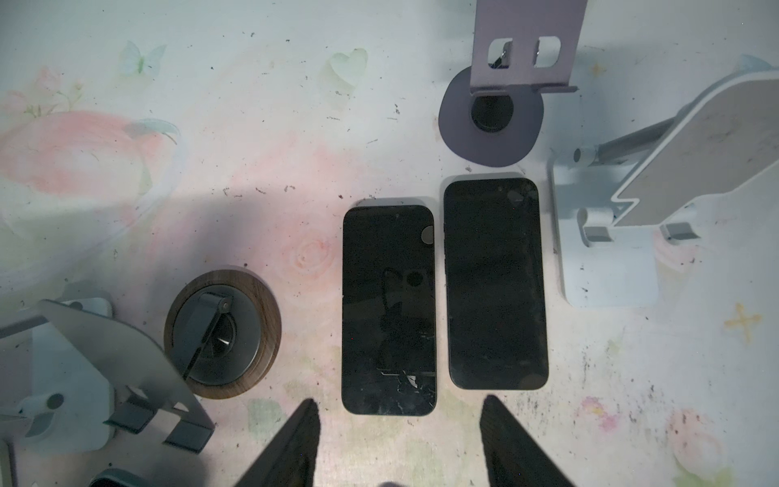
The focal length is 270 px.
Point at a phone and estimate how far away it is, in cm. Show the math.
Location: (388, 350)
Endpoints: (342, 310), (435, 310)
Apparent span = 435 - 342 = 93 px
Real span ≈ 7.2 cm
Distance from the camera = focal length · real span / apparent span = 270 · 7.2 / 93 = 20.9 cm
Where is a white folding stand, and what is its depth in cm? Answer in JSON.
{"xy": [629, 185], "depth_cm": 14.5}
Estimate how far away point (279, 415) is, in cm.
21.4
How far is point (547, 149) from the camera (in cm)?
22.5
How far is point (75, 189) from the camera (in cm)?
24.9
